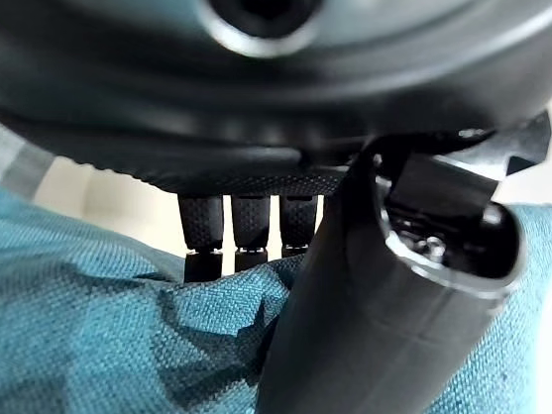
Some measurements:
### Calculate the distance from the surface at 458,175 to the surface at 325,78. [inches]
1.3 inches.

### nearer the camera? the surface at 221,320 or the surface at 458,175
The surface at 458,175.

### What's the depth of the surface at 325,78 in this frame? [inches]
2.0 inches.

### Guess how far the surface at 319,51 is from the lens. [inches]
1.9 inches.

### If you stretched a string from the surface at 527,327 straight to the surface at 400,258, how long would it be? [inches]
3.4 inches.

